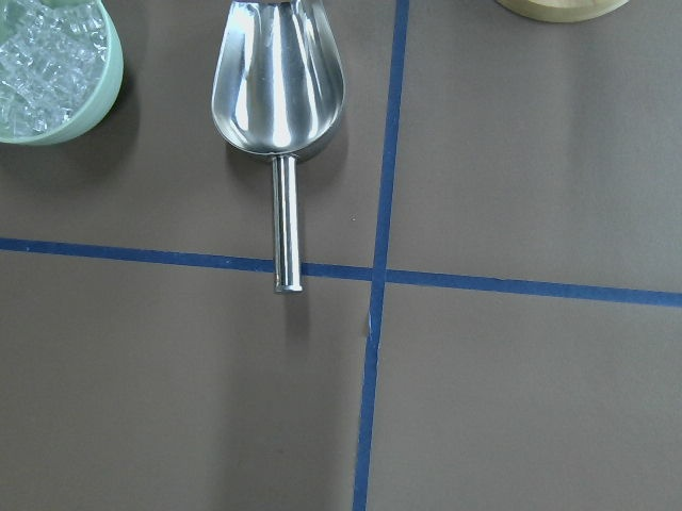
**Question:** How far away does the point at (147, 414) sit from the point where this was shot? Answer in centimeters. Reply in plain English.
**Answer:** The estimated depth of the point at (147, 414) from the camera is 38.3 cm.

**Question:** Not the pixel distance, the real one: how far is the point at (419, 424) from the point at (510, 92)? Answer in centimeters. Reply in plain English.
**Answer:** distance from the point at (419, 424) to the point at (510, 92) is roughly 25.9 cm

**Question:** Tell me the distance from the camera to the point at (526, 228). Answer in centimeters. Reply in plain English.
**Answer:** From where the picture was taken, the point at (526, 228) is about 36.6 cm away.

**Question:** How far is the point at (375, 100) from where the picture was taken? Answer in centimeters. Reply in plain English.
**Answer:** From the viewpoint of this photo, the point at (375, 100) is 38.4 cm away.

**Question:** What's the z-distance of the point at (337, 83) from the camera? Answer in centimeters. Reply in plain English.
**Answer:** In this image, the depth of the point at (337, 83) is roughly 35.6 cm.

**Question:** How far away from the viewer does the point at (268, 20) sit? Answer in centimeters. Reply in plain English.
**Answer:** The distance from the camera to the point at (268, 20) is 37.8 cm.

**Question:** Estimate the true distance between the point at (268, 20) and the point at (375, 100). Answer in centimeters. Reply in plain English.
**Answer:** Between the point at (268, 20) and the point at (375, 100), the distance is 10.2 cm.

